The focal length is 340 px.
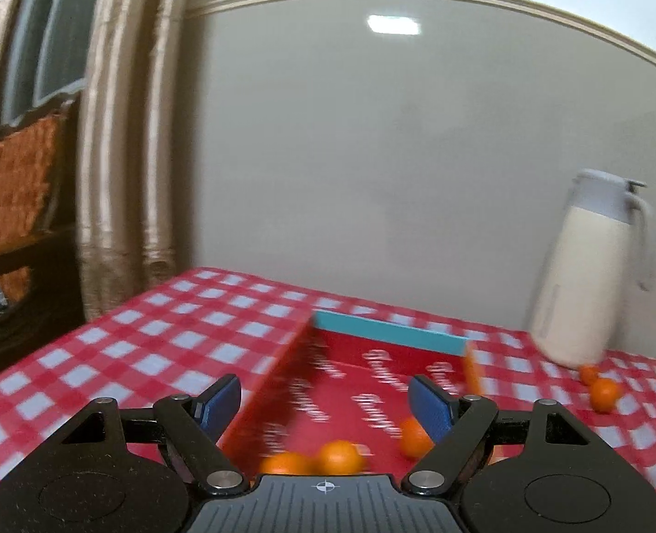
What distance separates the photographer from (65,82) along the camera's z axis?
3.350 feet

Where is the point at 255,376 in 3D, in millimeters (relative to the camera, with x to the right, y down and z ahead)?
(-73, 109, 328)

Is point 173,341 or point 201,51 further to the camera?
point 201,51

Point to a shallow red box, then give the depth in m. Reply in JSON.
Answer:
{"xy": [391, 336], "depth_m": 0.345}

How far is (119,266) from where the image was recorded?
1.875 feet

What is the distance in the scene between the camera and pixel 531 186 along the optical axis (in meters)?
0.47

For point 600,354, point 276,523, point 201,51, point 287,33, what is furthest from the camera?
point 201,51

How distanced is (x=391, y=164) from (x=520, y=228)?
0.754ft

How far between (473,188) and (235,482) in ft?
1.75

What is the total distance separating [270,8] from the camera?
0.51 m

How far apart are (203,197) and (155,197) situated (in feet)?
0.32

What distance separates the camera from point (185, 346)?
0.36 m

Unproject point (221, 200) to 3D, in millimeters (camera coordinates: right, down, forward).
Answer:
(-205, -130, 640)

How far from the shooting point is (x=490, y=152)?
0.47 meters

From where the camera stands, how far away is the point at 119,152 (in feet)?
1.73

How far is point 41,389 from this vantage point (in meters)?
0.24

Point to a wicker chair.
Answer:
(3, 181)

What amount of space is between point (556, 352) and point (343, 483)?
0.45 metres

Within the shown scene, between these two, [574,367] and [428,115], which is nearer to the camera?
[574,367]
